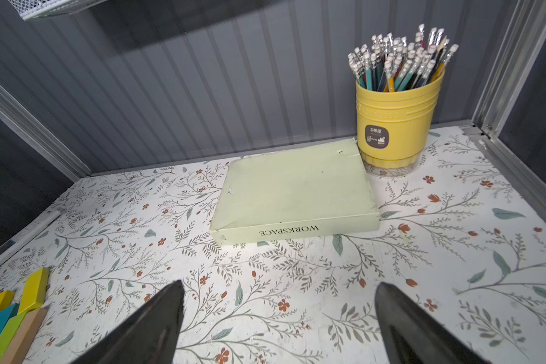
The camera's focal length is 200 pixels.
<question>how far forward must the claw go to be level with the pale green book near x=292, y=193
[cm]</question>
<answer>24.3 centimeters</answer>
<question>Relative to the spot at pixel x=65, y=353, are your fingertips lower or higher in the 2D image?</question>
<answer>higher</answer>
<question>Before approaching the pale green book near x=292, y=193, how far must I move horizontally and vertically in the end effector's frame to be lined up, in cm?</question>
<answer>right by 1.5 centimeters / down by 9.2 centimeters</answer>
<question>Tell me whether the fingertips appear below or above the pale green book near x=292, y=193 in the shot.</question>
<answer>below</answer>
